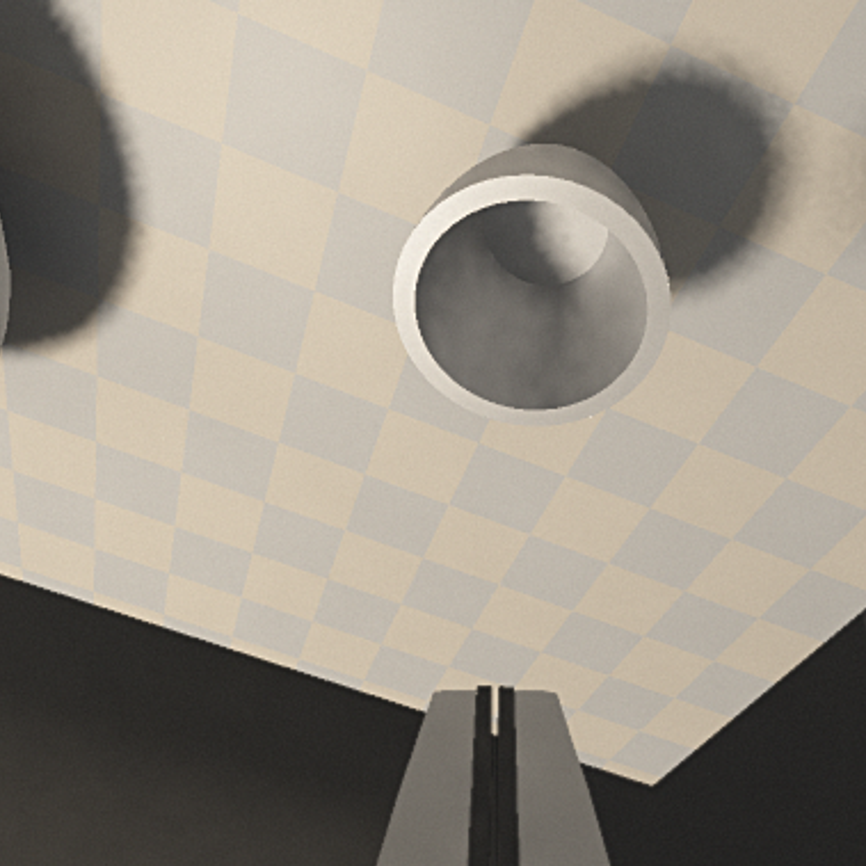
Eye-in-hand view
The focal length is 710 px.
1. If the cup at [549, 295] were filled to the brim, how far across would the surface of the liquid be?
4.9 centimetres
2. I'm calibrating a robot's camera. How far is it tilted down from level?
50°
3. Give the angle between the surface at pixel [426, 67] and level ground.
0°
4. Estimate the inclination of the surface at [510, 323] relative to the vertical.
13°
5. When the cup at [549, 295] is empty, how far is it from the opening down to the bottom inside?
4.8 centimetres
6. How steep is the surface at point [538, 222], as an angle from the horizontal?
0°
